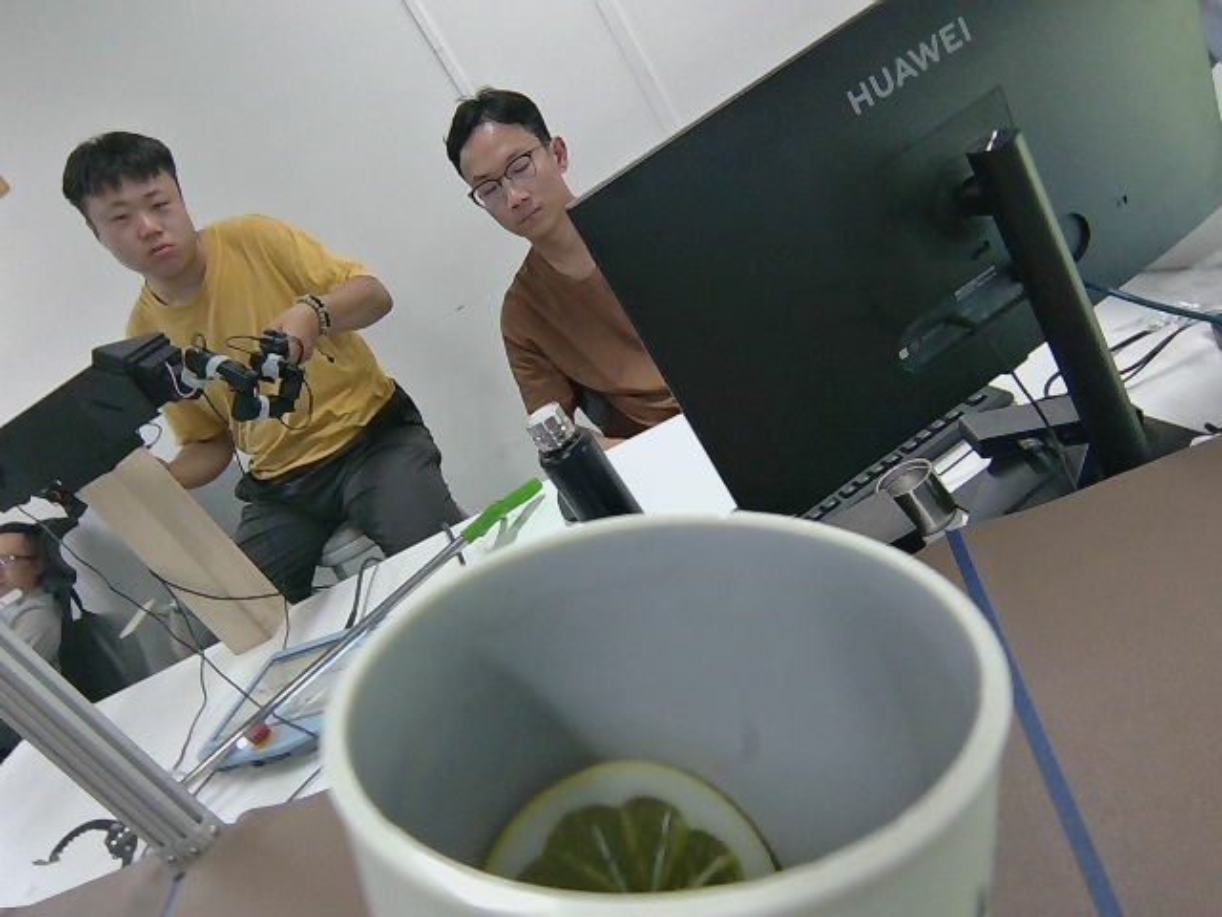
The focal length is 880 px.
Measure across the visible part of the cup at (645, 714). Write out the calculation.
Real span ≈ 8.6 cm
Endpoints: (327, 714), (1009, 714)
Span in the image = 1009 - 327 = 682 px
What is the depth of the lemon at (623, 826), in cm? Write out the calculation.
Real span ≈ 4.0 cm
Endpoints: (506, 826), (753, 826)
Span in the image = 753 - 506 = 247 px
Distance from the camera = focal length × real span / span in the image = 880 × 4.0 / 247 = 14.3 cm
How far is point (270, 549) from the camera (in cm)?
189.8
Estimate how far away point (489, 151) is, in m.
1.579
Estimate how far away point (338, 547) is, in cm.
192.7
